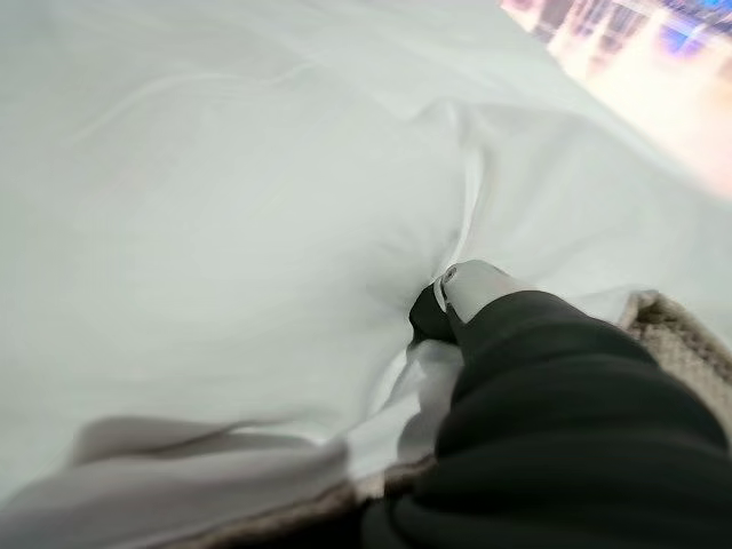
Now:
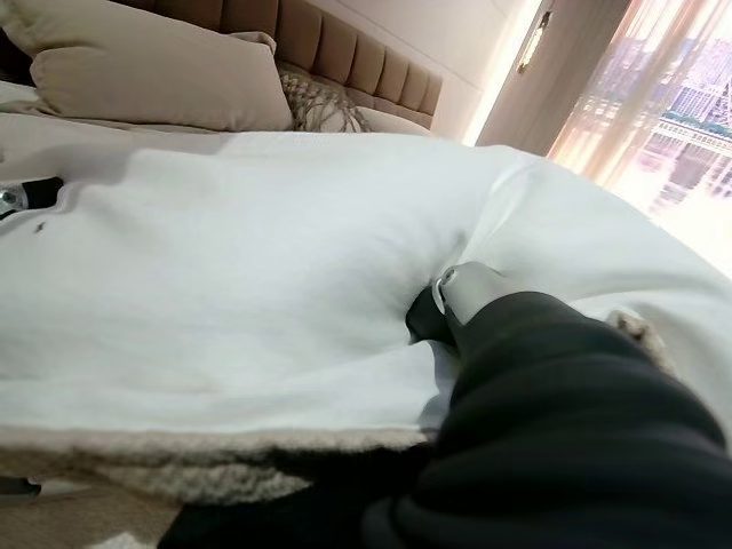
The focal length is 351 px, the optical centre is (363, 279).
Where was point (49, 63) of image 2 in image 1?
out of view
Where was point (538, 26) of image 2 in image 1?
out of view
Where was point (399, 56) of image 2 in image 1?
out of view
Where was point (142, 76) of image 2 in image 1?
out of view
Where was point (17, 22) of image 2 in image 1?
out of view
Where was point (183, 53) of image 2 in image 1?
out of view
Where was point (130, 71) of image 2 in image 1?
out of view
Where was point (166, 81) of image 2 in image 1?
out of view
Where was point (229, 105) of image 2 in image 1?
out of view
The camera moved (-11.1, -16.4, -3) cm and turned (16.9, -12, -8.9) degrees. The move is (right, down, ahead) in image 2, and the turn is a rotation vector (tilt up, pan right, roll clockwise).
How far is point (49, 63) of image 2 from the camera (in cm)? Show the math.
In image 1: out of view, so can't triangulate
Depth ≈ 64.6 cm
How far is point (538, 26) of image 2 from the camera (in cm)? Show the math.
In image 1: out of view, so can't triangulate
Depth ≈ 199.3 cm
